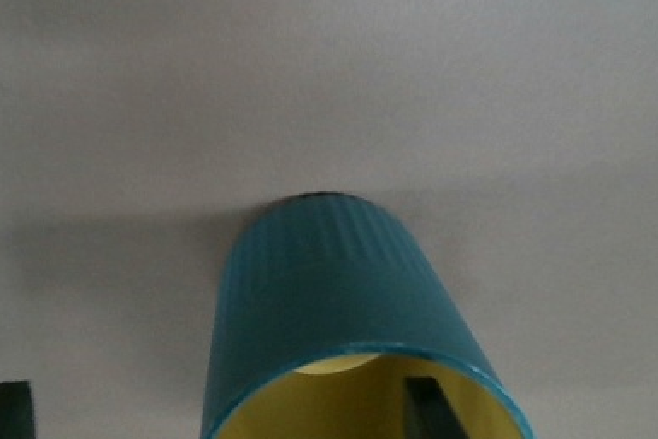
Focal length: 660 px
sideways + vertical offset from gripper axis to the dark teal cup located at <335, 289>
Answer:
right: 30 millimeters, then up: 24 millimeters
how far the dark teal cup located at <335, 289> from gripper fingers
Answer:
approximately 39 millimeters
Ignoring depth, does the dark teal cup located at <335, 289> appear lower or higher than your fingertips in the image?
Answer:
higher
